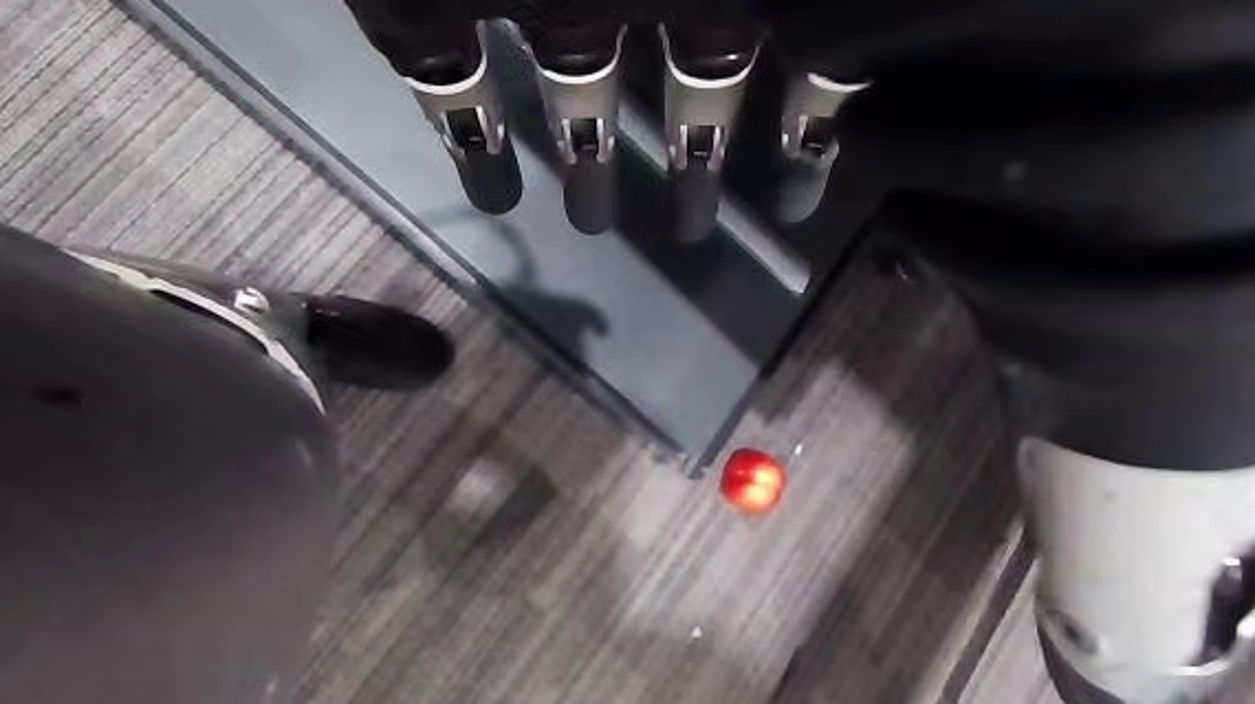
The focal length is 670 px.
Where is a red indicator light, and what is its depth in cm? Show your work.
Position in the image: (756, 478)
Edges: (723, 467), (780, 495)
Size in the image = sqrt((780 - 723)**2 + (495 - 467)**2) = 64 px
Actual size ~ 5.8 cm
Depth = focal length * actual size / size in the image = 670 * 5.8 / 64 = 60.7 cm
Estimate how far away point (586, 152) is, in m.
0.147
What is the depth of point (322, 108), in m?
0.436
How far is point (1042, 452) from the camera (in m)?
0.089
